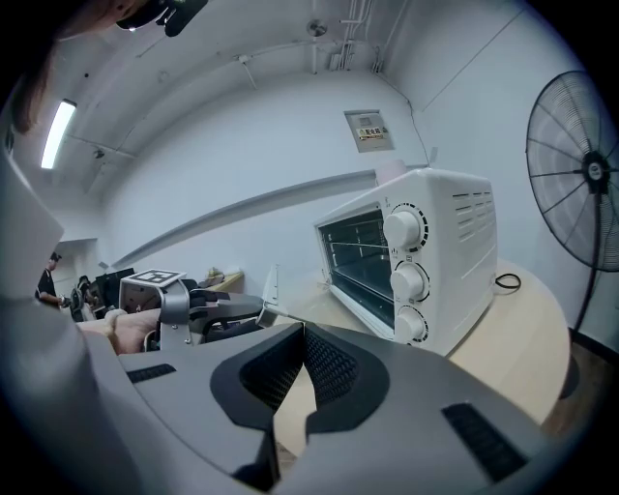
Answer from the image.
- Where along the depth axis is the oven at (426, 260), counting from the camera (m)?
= 0.120
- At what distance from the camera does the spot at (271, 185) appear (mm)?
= 1304
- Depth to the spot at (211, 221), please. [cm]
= 147.5
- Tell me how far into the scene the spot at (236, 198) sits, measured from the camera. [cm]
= 132.3
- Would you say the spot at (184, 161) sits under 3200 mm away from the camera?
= Yep.
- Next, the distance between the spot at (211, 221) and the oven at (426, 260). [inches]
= 72.8
